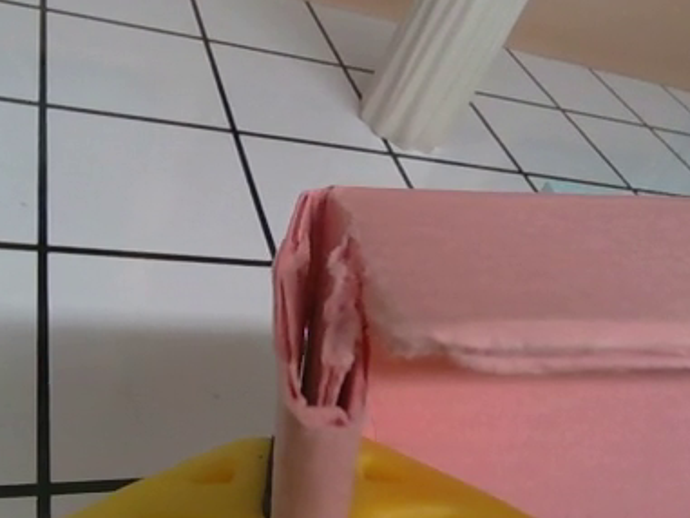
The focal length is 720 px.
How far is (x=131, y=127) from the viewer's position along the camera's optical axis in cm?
34.8

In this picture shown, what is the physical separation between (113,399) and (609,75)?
2.019ft

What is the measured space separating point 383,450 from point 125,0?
1.398 ft

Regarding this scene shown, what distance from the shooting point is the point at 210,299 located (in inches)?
11.26

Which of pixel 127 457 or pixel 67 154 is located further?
pixel 67 154

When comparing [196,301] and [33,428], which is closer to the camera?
[33,428]

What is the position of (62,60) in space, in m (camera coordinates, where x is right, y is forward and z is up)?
(-0.151, 0.367, 0.106)

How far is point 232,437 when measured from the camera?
0.802ft

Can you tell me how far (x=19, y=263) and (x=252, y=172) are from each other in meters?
0.13

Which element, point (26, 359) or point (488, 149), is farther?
point (488, 149)

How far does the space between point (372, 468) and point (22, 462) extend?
163 mm

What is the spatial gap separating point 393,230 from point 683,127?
0.68 metres

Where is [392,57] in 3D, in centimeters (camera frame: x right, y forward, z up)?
(2.7, 41.7, 11.8)

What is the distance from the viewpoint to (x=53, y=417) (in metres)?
0.22

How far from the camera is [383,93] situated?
42.9 centimetres

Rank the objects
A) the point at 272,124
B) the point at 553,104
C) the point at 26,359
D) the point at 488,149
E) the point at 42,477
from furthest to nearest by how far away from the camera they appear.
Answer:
the point at 553,104 > the point at 488,149 > the point at 272,124 > the point at 26,359 > the point at 42,477

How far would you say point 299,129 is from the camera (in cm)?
40.9

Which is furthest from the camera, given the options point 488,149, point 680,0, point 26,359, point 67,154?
point 680,0

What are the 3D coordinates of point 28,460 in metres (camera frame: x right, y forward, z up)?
(-0.094, 0.209, -0.060)

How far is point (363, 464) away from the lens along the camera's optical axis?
0.278 feet

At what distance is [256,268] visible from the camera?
0.31 metres

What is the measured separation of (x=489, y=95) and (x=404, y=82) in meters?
0.16

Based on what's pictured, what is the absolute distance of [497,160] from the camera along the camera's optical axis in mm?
475
